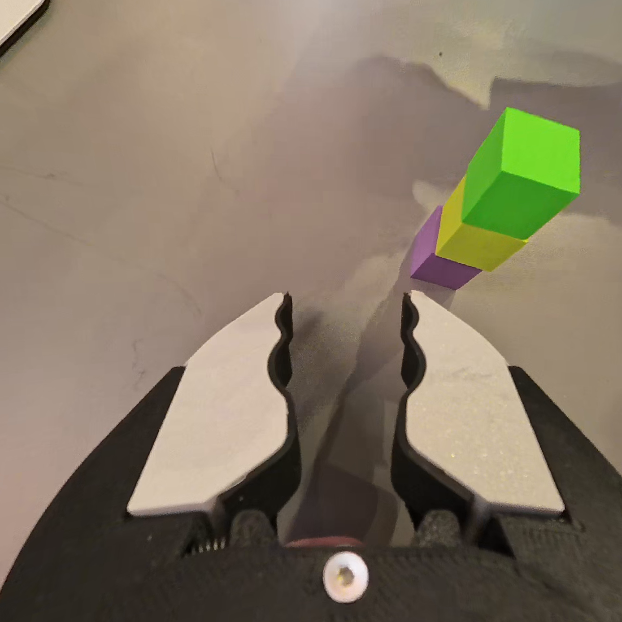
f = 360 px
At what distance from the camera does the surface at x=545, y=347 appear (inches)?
Close to 6.5 inches.
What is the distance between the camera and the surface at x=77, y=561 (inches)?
Somewhere near 2.2 inches.
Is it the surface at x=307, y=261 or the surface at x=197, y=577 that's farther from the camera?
The surface at x=307, y=261.
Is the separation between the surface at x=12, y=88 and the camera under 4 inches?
nope
